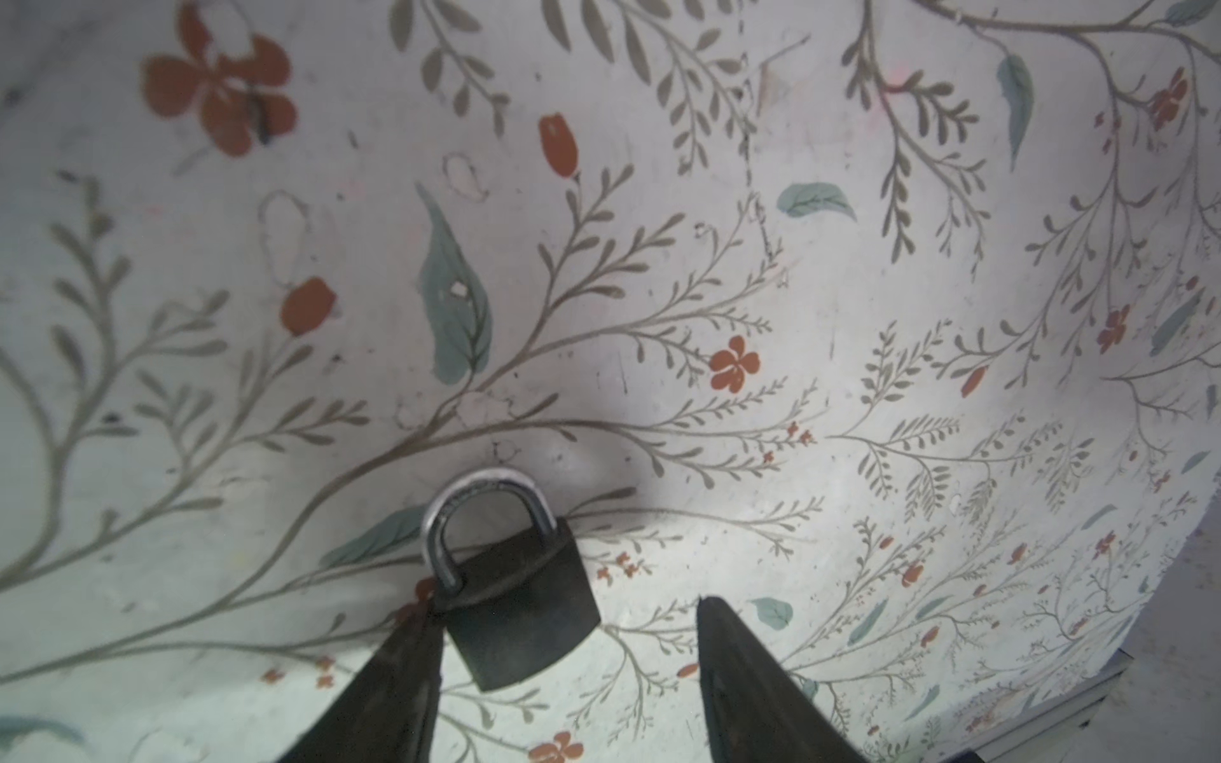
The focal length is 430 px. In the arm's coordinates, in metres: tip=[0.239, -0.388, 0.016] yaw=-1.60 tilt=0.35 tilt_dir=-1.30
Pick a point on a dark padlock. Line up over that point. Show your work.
Dark padlock: pixel (515, 605)
Going straight down, the gripper lands at: (569, 619)
Error right in the image ≈ -0.011 m
Error up in the image ≈ 0.008 m
Image right, in the arm's axes = (cos(yaw), sin(yaw)) = (cos(-1.60), sin(-1.60)) = (-0.029, -1.000)
Image up, in the arm's axes = (-sin(yaw), cos(yaw)) = (1.000, -0.029)
Move = error right × image right + error up × image up = -0.011 × (-0.029, -1.000) + 0.008 × (1.000, -0.029) = (0.008, 0.011) m
Target = tip + move = (0.239, -0.388) + (0.008, 0.011) = (0.247, -0.377) m
Distance to move = √(0.008² + 0.011²) = 0.014 m
Already lined up (within 0.02 m)? 0.014 < 0.02, so yes
